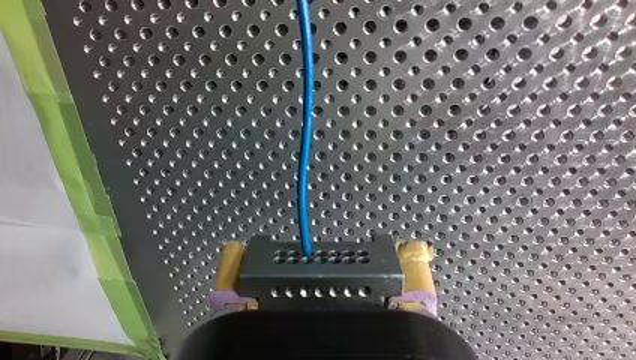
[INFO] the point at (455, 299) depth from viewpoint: 0.446 meters
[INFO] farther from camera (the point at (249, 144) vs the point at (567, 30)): the point at (249, 144)
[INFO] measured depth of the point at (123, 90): 0.355 meters
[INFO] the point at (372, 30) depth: 0.304 meters
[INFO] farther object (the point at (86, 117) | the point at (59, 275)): the point at (59, 275)
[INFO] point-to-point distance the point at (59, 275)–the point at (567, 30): 0.541 meters
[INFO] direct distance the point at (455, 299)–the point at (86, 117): 0.374 meters
